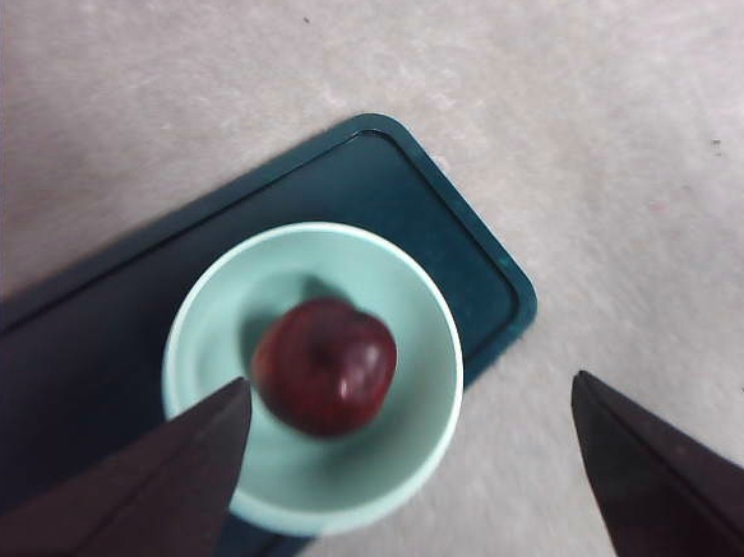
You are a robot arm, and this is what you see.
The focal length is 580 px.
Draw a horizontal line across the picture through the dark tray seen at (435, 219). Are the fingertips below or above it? below
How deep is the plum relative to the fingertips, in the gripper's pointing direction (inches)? 4.1 inches
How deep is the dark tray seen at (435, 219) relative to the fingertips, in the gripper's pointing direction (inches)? 8.9 inches
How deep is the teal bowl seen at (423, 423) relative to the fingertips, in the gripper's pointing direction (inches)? 4.3 inches
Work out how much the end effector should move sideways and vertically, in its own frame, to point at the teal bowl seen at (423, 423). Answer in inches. right: 0.1 inches, then down: 3.6 inches
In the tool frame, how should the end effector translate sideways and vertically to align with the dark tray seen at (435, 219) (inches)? right: 0.5 inches, then down: 1.3 inches
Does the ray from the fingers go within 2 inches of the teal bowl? no
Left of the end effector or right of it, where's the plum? left
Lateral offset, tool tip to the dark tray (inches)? right: 0.5 inches
